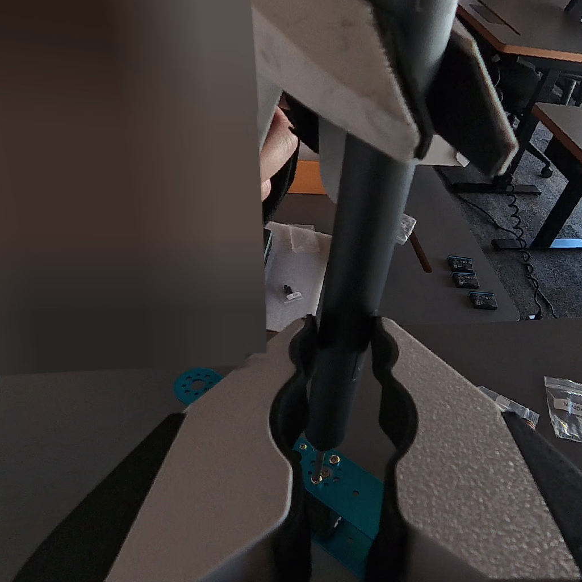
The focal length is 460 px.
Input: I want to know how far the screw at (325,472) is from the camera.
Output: The screw at (325,472) sits 0.206 m from the camera.
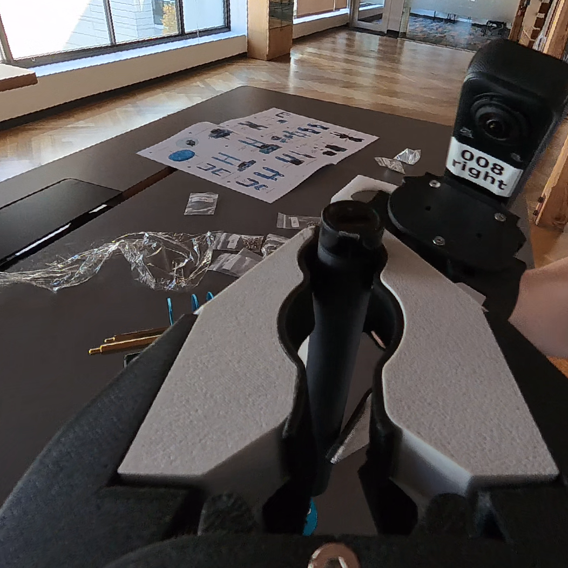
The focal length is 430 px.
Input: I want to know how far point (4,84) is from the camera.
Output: Point (4,84) sits 1.348 m from the camera.
